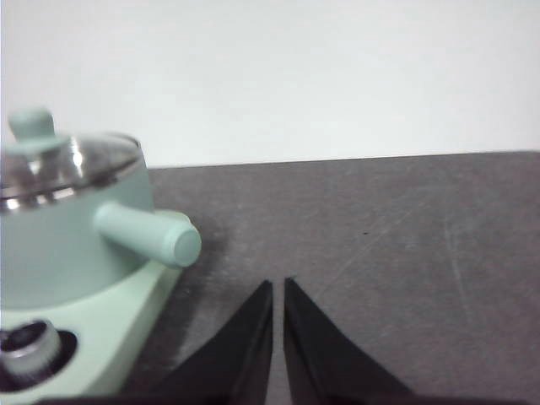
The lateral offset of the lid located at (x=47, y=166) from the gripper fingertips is 17 cm to the left.
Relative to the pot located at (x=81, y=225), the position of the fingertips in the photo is lower.
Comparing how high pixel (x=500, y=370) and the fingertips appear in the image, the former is lower.
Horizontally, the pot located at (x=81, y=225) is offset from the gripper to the left.
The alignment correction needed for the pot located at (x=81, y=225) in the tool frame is 14 cm to the left and 5 cm down.
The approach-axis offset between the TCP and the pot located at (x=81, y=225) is 15 cm.
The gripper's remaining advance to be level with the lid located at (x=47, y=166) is 17 cm.
